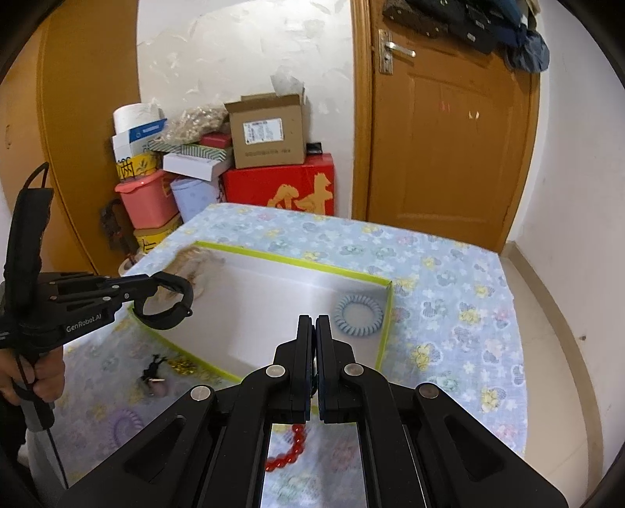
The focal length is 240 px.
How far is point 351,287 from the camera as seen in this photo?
0.270 meters

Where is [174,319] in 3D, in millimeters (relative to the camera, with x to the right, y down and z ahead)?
(-115, 48, 176)

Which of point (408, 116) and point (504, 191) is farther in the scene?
point (504, 191)

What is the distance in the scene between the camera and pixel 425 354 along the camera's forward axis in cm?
21.1

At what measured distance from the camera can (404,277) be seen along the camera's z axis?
0.298 meters

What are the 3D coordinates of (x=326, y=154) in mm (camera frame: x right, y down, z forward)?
(59, -412, 856)

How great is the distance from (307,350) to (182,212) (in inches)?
34.30

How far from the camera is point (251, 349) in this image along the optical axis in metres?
0.225

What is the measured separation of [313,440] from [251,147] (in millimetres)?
809

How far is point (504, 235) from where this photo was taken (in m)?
1.000

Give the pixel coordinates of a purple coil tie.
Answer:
[124, 424]

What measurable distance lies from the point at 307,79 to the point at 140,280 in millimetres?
875

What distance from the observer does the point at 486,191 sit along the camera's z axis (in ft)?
2.864

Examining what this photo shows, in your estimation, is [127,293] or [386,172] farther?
[386,172]

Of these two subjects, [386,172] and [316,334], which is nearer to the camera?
[316,334]

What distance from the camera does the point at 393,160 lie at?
0.846 m

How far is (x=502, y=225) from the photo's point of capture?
0.973 m

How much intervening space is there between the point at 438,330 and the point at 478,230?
108.7 centimetres
